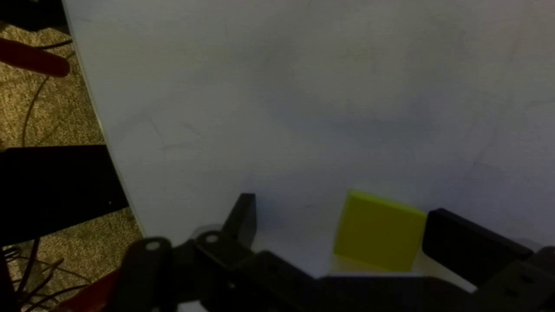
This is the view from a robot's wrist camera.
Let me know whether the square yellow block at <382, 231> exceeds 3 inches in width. No.
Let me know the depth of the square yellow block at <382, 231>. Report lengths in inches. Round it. 5
